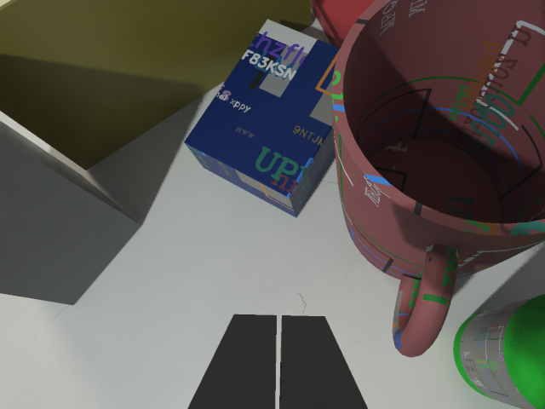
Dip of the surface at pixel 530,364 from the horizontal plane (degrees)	72 deg
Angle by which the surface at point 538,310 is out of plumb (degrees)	18 deg
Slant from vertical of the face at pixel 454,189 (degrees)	90 deg
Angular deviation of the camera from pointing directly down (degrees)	20 deg
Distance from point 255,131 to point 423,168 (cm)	9.8 centimetres
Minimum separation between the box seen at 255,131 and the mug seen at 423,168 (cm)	1.3 centimetres
